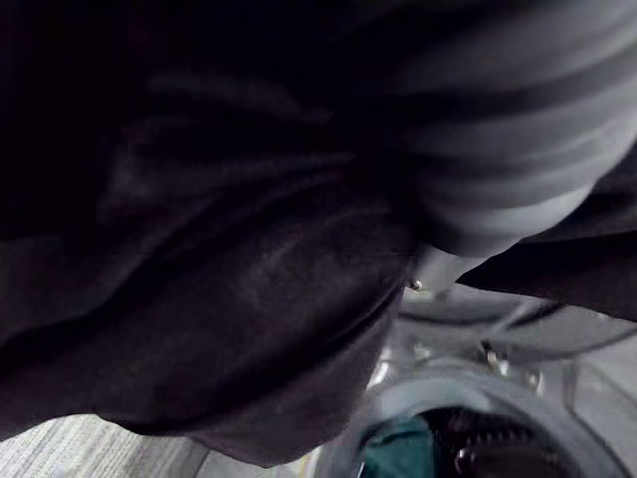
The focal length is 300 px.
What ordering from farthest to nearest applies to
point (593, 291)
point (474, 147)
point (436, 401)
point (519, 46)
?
point (436, 401), point (593, 291), point (474, 147), point (519, 46)

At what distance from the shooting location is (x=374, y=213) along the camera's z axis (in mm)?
82

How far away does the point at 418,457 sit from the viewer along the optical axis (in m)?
0.43

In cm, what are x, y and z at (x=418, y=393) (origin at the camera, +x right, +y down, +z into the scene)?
(13.8, 21.9, 45.4)

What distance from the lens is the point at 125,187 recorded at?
62mm

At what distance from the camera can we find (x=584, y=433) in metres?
0.31

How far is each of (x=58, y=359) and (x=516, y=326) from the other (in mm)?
384

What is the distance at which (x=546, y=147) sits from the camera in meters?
0.07

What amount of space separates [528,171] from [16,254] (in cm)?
11.3

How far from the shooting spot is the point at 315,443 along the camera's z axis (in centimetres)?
13.8

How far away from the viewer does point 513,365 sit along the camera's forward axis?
0.37 m

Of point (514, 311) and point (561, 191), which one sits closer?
point (561, 191)

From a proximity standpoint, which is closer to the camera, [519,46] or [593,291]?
[519,46]

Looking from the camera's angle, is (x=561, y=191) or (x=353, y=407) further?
(x=353, y=407)

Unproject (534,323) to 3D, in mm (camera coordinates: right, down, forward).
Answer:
(224, 80, 324)

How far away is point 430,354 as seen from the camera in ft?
1.40

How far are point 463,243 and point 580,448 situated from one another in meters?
0.38

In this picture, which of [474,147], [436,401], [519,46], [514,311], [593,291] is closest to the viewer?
[519,46]

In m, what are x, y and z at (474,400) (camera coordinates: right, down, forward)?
(0.201, 0.207, 0.411)

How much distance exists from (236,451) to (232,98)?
0.365 ft

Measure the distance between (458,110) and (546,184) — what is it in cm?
2.9

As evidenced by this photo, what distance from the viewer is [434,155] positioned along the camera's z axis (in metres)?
0.07
